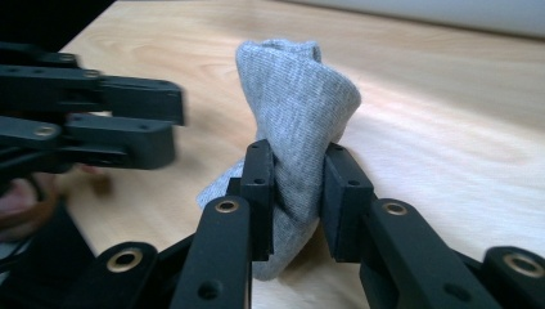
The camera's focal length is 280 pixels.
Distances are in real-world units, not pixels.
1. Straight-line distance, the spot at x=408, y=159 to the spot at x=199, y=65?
Roughly 17.3 centimeters.
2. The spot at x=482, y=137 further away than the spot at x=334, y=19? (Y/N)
N.
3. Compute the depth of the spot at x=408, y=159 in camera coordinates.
Around 11.5 centimeters.
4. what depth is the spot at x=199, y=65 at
I'd estimate 22.3 centimeters.
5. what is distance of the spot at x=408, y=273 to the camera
5.0 centimeters.
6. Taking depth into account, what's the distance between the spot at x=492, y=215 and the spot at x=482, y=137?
3.2 centimeters or so.
